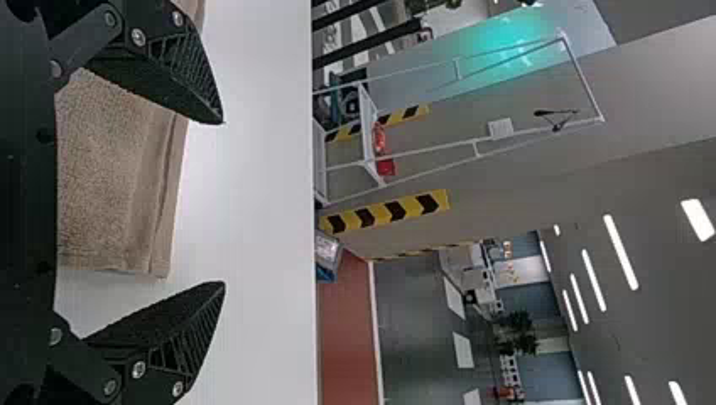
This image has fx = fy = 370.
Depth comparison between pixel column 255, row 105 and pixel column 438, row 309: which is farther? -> pixel column 438, row 309
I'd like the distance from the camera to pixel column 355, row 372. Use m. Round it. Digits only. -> 2.3
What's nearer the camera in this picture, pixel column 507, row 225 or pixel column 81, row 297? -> pixel column 81, row 297
